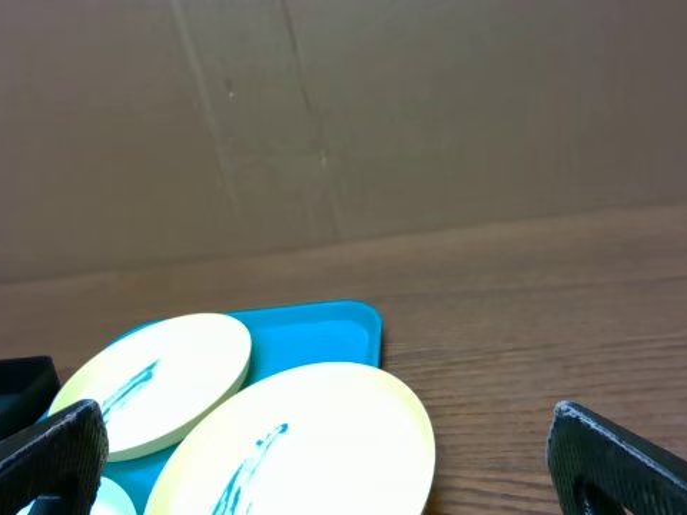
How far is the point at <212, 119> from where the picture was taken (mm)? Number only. 612
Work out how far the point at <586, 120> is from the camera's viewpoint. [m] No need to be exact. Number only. 0.53
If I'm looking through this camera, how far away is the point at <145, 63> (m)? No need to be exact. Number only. 0.60
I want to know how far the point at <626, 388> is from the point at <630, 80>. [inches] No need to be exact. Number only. 14
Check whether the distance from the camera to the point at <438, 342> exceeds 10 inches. yes
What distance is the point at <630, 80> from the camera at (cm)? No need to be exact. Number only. 51
